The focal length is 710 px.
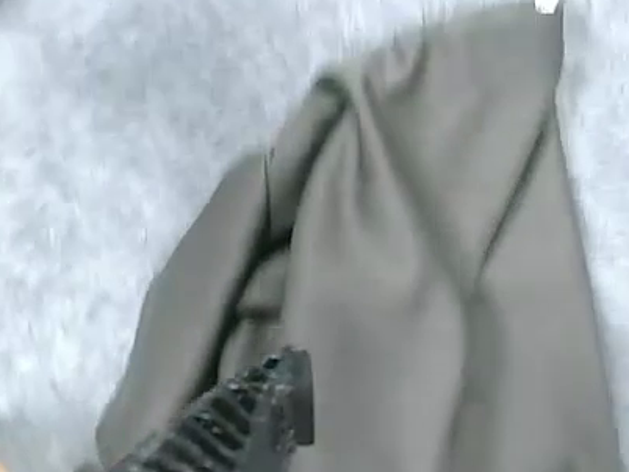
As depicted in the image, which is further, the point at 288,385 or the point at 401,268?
the point at 401,268

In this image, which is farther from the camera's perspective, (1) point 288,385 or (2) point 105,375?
(2) point 105,375

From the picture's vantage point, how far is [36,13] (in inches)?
11.02

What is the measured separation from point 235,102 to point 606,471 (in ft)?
0.650

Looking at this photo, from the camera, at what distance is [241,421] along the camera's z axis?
108 mm

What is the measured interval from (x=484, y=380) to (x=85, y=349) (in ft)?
0.507

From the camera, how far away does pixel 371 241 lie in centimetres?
26.9

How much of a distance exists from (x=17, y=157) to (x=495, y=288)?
7.48 inches

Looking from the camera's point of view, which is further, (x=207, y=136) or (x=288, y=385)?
(x=207, y=136)

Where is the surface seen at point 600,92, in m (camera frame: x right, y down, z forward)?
(0.105, -0.053, 0.259)

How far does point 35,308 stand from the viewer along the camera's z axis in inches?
11.15

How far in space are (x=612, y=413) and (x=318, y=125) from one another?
0.155 meters

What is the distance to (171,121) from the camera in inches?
10.86

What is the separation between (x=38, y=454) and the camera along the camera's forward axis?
11.23 inches

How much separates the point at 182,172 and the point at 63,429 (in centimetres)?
11.1

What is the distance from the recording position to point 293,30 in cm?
27.0

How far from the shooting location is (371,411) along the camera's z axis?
27.1cm

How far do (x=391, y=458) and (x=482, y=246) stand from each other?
0.089 m

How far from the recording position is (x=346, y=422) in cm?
27.2

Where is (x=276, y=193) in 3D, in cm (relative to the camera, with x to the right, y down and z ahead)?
(-1.5, -1.6, 27.3)

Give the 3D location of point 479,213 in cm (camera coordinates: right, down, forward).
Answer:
(6.2, -0.9, 26.5)
